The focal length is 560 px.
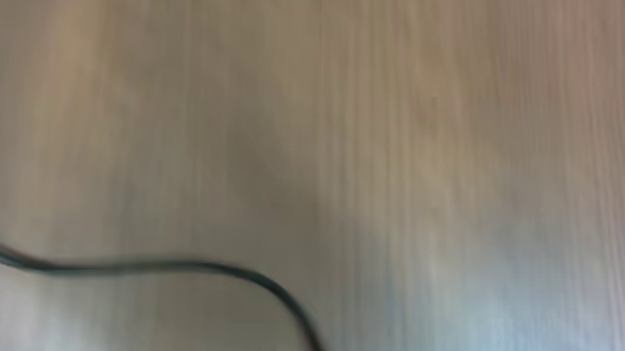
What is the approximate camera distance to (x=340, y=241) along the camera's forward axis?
1.043 ft

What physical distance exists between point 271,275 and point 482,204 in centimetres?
13.3

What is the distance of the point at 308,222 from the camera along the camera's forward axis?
12.44 inches

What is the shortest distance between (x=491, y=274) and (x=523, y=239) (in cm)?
3.0

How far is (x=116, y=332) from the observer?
0.929 feet

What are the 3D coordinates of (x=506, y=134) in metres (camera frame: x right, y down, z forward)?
(0.118, -0.025, 0.353)

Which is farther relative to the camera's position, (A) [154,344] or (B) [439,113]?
(B) [439,113]

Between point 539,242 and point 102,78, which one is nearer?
point 102,78

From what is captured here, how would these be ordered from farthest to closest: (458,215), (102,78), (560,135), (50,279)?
(560,135)
(458,215)
(102,78)
(50,279)

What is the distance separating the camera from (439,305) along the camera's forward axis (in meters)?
0.324

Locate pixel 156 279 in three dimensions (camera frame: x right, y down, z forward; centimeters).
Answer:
(-8.3, 5.5, 29.2)

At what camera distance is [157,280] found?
0.292 m

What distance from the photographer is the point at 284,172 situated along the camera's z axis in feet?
1.043

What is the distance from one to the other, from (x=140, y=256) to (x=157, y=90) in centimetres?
9.3

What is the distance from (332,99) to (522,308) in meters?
0.165

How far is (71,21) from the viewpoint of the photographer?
1.005 ft

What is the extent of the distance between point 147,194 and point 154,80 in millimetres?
65

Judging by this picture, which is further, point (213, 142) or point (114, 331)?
point (213, 142)

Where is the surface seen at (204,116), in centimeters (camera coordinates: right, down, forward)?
(-6.1, -3.3, 31.3)

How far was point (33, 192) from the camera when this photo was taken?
0.286 meters

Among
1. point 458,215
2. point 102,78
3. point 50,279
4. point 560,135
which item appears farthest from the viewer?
point 560,135

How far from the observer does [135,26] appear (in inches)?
12.36

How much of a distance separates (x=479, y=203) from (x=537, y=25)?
0.412ft
